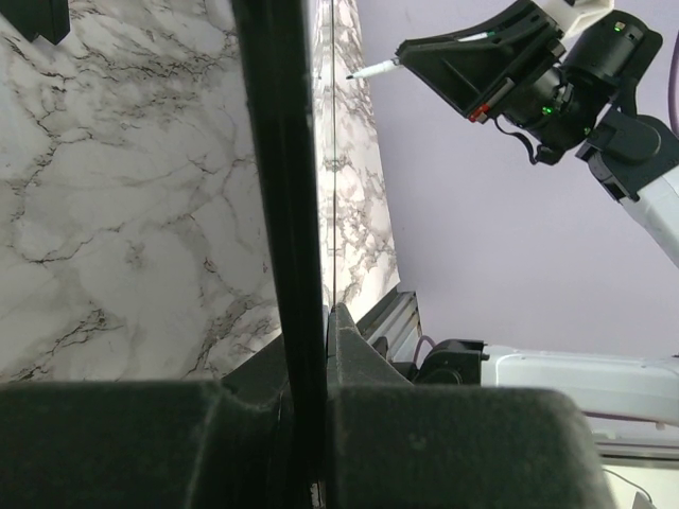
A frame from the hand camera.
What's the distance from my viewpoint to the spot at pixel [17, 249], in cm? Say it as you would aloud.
eighteen centimetres
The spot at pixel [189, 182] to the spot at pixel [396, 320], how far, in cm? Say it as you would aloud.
forty-eight centimetres
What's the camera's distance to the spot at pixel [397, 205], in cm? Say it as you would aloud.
seventy-seven centimetres
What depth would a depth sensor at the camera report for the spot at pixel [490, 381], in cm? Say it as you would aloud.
forty-four centimetres
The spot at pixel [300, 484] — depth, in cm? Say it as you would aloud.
seven centimetres
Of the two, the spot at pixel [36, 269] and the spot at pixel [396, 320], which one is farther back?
the spot at pixel [396, 320]
